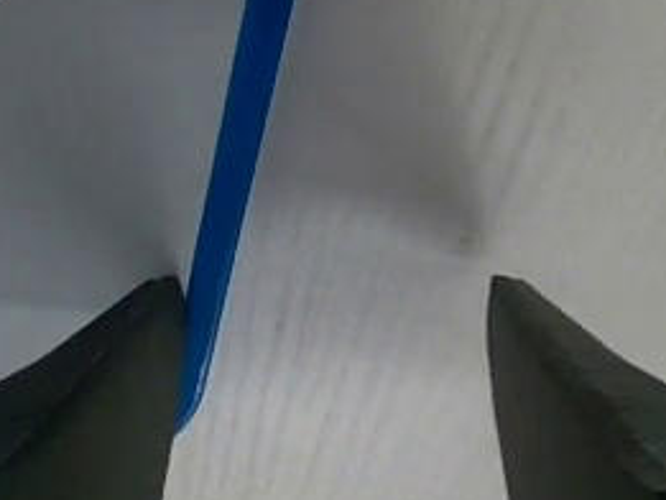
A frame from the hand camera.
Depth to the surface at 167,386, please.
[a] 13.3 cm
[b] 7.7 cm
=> a
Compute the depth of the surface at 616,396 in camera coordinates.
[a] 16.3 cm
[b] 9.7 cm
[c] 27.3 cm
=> b
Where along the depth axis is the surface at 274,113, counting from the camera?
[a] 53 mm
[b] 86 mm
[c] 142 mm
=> c
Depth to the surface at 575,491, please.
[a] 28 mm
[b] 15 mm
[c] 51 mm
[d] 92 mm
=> d
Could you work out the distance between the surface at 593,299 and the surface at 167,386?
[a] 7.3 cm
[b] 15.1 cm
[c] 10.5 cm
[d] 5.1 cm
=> a
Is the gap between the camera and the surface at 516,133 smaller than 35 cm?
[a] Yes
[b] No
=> a
